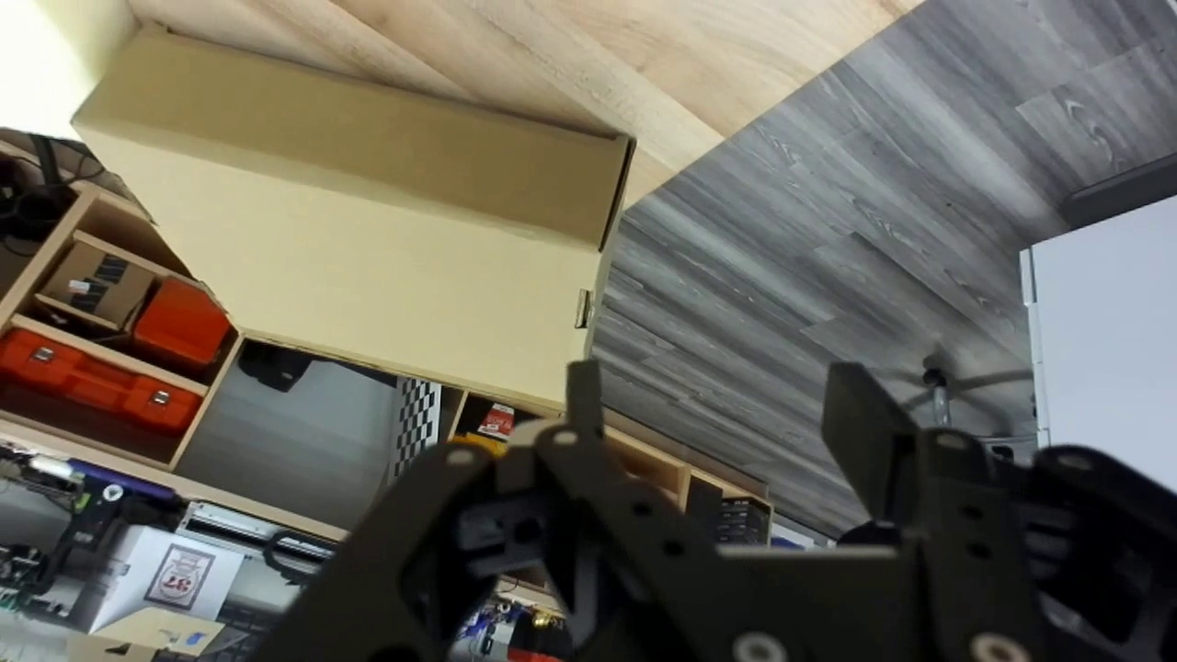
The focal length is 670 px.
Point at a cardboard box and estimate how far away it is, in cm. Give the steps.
Pixel: (96, 288)
Endpoints: (81, 319), (109, 255)
Apparent size = sqrt((109 - 81)^2 + (319 - 255)^2) = 70 px
True size ≈ 26.4 cm
Depth = focal length * true size / apparent size = 670 * 26.4 / 70 = 252.7 cm
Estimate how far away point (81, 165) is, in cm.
254.4
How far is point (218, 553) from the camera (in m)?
2.890
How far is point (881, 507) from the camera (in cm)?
13.6
